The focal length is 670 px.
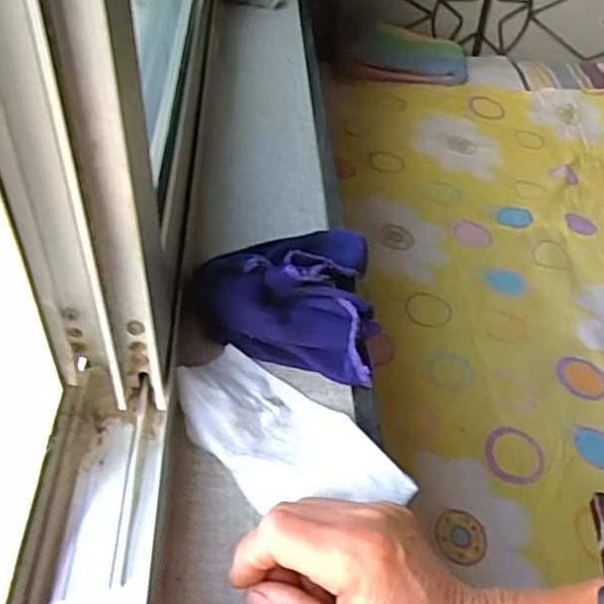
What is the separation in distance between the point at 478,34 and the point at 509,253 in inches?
31.25

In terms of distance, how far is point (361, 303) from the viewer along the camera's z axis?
16.93 inches

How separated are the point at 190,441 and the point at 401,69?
1362mm

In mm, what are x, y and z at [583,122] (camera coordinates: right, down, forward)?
(625, -399, 1491)

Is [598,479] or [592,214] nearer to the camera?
[598,479]

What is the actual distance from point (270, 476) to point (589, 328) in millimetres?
792

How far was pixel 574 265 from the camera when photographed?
1.113m

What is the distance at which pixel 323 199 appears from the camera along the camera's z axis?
56.5 cm

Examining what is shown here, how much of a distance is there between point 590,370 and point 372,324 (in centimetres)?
62.4

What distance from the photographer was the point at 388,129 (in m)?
1.368

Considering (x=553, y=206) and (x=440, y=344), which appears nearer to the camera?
(x=440, y=344)

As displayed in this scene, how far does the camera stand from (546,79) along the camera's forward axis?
162.8 cm

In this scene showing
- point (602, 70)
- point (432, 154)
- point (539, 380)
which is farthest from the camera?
point (602, 70)

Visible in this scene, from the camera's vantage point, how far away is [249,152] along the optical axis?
0.607m

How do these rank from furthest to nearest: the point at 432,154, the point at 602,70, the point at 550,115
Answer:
the point at 602,70, the point at 550,115, the point at 432,154

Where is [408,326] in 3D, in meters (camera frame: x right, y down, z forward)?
(0.154, 0.036, 0.965)

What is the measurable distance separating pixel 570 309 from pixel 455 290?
0.180m

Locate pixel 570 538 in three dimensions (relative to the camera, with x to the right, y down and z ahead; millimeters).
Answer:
(301, 265, 752)

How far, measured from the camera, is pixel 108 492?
339mm

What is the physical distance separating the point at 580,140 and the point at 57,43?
139.8cm

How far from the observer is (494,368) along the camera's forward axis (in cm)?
93.0

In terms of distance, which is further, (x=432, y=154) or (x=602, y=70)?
(x=602, y=70)

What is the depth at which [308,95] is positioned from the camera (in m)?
0.713
